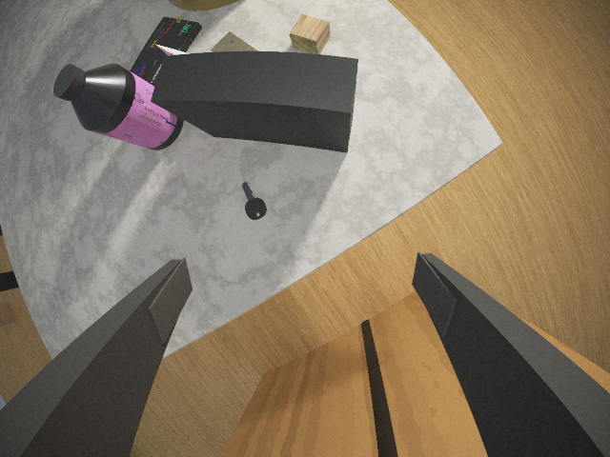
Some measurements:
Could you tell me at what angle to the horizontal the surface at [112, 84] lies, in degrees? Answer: 56
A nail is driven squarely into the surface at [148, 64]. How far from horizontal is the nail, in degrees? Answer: 90
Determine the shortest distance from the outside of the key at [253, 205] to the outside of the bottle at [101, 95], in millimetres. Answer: 106
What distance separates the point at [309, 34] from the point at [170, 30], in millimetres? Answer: 197
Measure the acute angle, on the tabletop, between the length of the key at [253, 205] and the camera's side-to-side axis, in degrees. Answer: 66
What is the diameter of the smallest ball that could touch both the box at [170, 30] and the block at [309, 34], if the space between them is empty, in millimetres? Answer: 136
